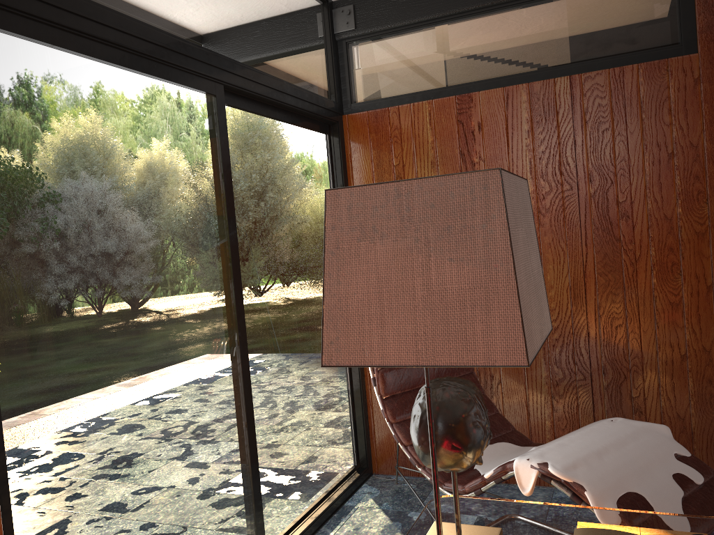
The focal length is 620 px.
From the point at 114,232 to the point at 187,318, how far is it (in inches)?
16.3

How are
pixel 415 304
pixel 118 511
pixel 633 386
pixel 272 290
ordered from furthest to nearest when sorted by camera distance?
pixel 633 386, pixel 272 290, pixel 118 511, pixel 415 304

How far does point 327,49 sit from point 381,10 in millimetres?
341

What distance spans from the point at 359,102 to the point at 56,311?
7.03ft

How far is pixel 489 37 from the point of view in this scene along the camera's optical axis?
3035 millimetres

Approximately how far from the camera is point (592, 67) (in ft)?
9.36

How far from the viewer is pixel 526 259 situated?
37.8 inches

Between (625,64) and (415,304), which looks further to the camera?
(625,64)

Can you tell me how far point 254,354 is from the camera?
2.52m

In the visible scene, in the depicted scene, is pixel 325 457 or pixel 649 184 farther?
pixel 325 457

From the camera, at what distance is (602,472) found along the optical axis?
189 cm

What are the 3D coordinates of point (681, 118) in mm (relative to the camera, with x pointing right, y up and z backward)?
(1421, 655, -2707)

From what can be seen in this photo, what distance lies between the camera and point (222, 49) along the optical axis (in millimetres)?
2363

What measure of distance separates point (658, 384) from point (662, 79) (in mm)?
1364

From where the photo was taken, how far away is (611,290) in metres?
2.87

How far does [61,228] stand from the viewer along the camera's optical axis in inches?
64.2

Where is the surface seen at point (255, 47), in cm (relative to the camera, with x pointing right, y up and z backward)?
(-42, 92, -259)

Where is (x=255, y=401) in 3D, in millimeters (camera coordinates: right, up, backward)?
(-411, -543, -2503)

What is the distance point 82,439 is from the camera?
5.42ft

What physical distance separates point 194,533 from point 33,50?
1.54 meters

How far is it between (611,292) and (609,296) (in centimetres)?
2

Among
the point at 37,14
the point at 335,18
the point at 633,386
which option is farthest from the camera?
the point at 335,18

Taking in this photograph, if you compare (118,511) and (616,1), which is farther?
(616,1)
